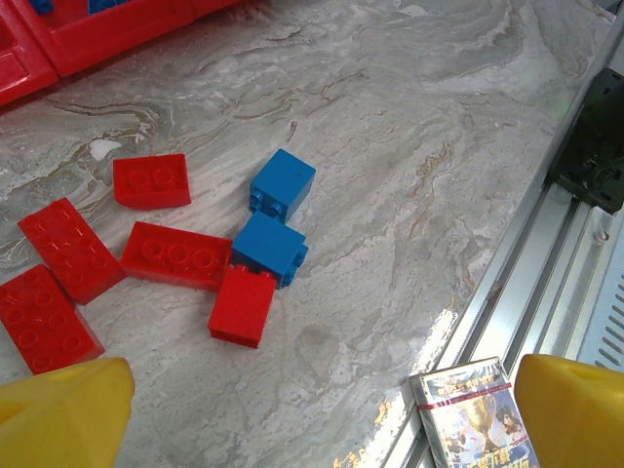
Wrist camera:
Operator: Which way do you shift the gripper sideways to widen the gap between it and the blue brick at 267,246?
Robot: right
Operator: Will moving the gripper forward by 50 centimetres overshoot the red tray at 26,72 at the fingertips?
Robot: yep
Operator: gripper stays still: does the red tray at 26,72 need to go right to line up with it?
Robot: yep
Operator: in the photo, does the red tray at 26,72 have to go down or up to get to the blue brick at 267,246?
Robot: down
